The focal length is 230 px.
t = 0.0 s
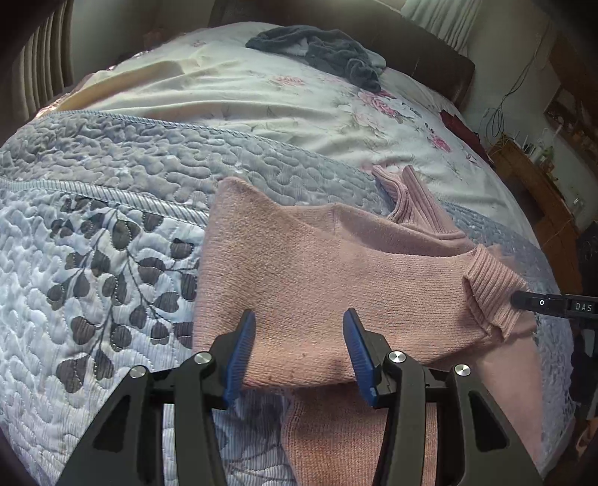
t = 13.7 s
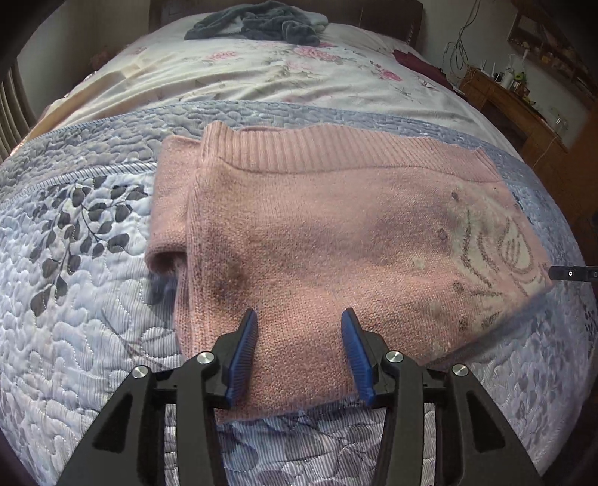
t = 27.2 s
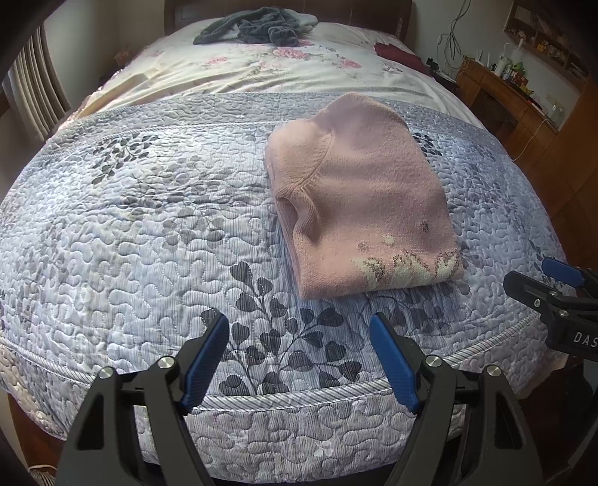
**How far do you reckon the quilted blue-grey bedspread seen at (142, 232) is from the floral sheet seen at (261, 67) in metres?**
0.696

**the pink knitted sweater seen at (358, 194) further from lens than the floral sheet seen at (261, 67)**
no

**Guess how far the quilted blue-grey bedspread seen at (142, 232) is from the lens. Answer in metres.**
0.251

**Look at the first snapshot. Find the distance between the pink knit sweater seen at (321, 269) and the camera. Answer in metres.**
0.162

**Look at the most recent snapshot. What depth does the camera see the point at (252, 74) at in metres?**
0.548

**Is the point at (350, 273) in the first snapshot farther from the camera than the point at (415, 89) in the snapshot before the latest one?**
no

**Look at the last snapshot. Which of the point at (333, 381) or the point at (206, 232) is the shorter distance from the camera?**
point at (333, 381)

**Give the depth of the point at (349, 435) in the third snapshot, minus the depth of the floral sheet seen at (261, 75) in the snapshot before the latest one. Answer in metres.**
-0.195

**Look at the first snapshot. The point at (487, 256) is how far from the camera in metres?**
0.194

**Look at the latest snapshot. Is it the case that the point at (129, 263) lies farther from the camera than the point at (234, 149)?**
no

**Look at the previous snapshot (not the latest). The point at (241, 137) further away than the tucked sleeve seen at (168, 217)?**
yes

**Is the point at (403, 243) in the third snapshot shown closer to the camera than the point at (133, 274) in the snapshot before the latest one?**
no

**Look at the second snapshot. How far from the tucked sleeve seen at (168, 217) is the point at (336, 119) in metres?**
0.311

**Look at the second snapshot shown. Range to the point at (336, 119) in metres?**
0.328

